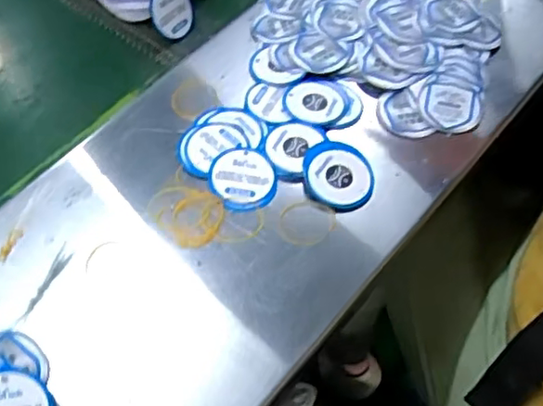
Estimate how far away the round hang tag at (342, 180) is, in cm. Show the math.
Edges: (339, 142), (339, 212)
True size: about 5.1 cm
Apparent size = 212 - 142 = 70 px
Focal length: about 600 px
Distance from the camera = focal length * true size / apparent size = 600 * 5.1 / 70 = 43.7 cm
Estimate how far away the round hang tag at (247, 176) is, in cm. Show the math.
Edges: (208, 180), (277, 180)
True size: about 5.0 cm
Apparent size = 277 - 208 = 69 px
Distance from the camera = focal length * true size / apparent size = 600 * 5.0 / 69 = 43.5 cm
